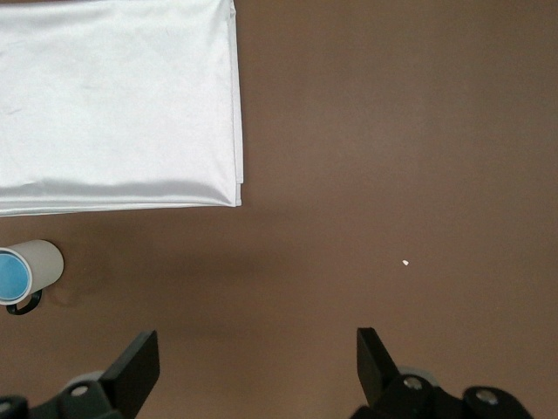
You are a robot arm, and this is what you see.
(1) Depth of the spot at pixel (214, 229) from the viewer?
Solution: 592 mm
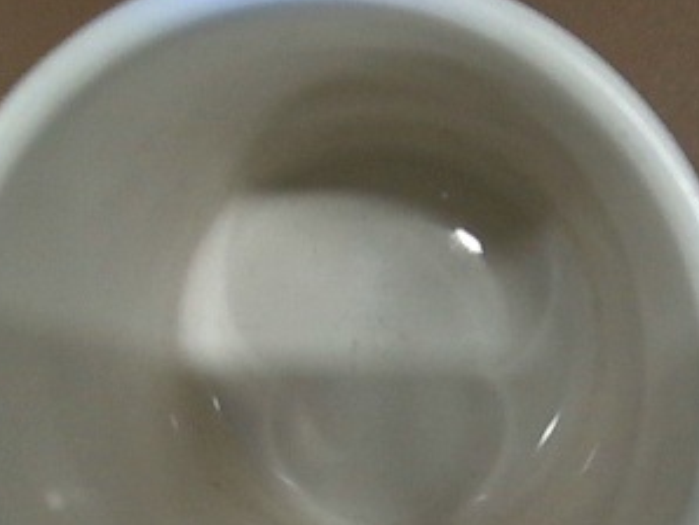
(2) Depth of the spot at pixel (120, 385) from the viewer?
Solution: 150 mm
